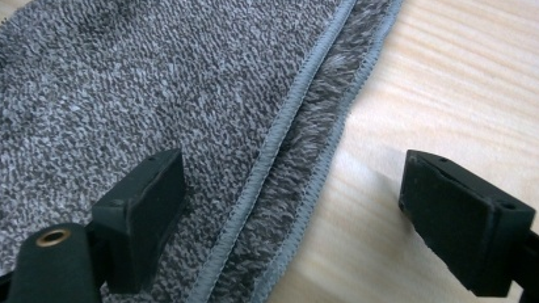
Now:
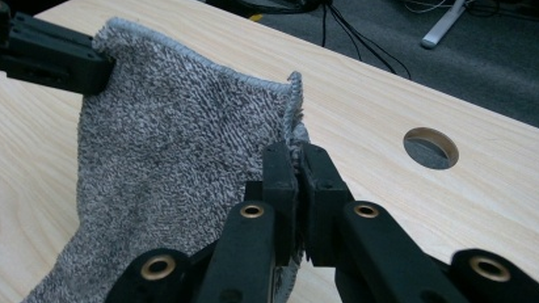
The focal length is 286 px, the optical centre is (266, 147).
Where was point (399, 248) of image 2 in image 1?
on the gripper
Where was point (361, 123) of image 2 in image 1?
out of view
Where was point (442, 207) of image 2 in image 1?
out of view
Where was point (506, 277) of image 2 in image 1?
on the gripper
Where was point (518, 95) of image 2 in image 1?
out of view
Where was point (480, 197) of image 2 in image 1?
out of view
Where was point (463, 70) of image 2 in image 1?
out of view
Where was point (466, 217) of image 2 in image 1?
out of view
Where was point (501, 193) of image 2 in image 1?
out of view
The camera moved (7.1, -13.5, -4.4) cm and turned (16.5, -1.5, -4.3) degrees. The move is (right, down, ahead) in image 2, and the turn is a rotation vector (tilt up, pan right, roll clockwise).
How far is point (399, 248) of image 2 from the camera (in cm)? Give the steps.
Same point in image 1: it moves with the camera, so can't triangulate
Estimated depth ≈ 5.7 cm
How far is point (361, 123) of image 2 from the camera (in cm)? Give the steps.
Same point in image 1: out of view, so can't triangulate
Estimated depth ≈ 28.5 cm
